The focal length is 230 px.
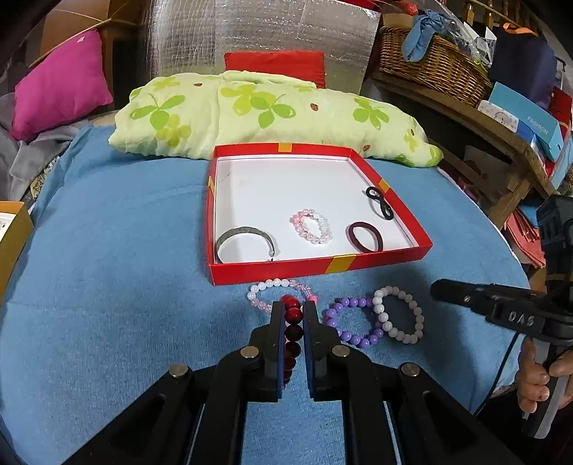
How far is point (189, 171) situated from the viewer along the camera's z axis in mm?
355

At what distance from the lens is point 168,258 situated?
220 millimetres

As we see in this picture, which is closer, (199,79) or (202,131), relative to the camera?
(202,131)

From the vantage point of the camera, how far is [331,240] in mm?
265

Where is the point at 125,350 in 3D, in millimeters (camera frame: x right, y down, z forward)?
(-142, 99, 142)

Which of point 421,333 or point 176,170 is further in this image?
point 176,170

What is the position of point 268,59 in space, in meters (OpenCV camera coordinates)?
(-0.076, -0.704, 0.719)

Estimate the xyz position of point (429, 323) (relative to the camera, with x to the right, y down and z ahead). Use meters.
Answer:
(0.157, 0.097, 0.198)

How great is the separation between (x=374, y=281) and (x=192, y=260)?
0.198 m

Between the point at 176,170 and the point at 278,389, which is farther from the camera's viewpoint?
the point at 176,170

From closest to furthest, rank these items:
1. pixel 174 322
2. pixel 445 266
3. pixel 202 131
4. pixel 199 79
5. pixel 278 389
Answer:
pixel 278 389, pixel 174 322, pixel 445 266, pixel 202 131, pixel 199 79

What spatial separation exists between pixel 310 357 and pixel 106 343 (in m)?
0.194

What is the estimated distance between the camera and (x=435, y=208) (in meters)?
0.382

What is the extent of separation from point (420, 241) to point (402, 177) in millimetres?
244

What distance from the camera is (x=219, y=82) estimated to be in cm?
39.7

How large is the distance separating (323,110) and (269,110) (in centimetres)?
11.3

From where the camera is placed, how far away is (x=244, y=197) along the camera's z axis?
305 mm

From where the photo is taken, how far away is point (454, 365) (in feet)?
0.530

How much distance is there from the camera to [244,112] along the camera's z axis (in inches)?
15.07

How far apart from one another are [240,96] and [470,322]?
1.732ft

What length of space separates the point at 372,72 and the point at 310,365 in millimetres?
1193

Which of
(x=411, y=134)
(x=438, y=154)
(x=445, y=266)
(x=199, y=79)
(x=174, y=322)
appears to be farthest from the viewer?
(x=438, y=154)

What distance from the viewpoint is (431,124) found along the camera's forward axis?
33.49 inches
